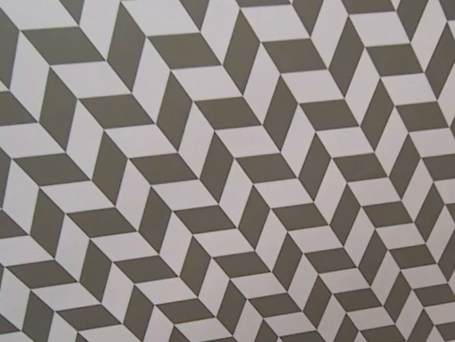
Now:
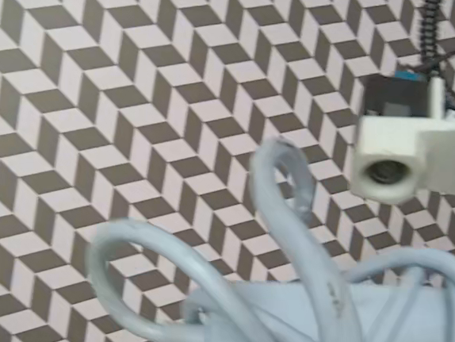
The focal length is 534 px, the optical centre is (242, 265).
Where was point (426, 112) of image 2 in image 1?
moved
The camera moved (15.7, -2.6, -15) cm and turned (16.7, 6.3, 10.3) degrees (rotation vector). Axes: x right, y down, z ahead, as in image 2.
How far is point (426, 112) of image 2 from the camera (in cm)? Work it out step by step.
In image 1: it moved, so can't triangulate
Depth by eye ≈ 24.1 cm
